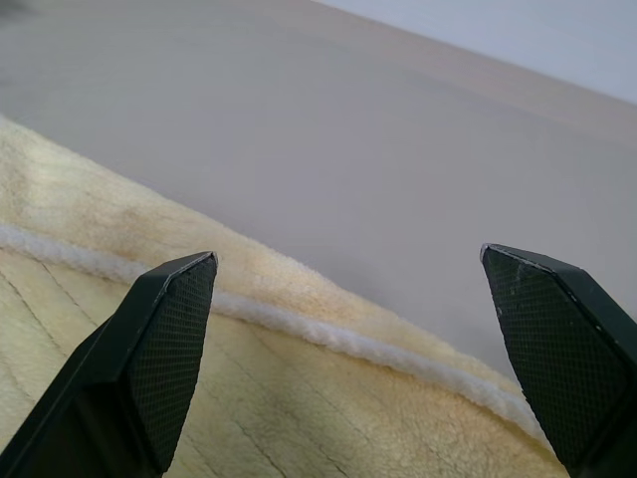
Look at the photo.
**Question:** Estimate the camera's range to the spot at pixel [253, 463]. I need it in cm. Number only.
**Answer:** 11.0

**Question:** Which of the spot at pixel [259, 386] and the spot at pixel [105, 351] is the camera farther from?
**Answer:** spot at pixel [259, 386]

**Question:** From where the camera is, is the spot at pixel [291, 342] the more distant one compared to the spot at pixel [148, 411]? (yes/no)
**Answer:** yes

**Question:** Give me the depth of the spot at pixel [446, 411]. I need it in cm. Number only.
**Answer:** 12.5

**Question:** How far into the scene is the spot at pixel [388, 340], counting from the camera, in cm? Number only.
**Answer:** 14.2

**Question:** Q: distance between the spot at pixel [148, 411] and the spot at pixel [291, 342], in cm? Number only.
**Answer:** 7.8

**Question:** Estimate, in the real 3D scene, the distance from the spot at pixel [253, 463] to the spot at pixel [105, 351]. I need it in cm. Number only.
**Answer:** 6.9

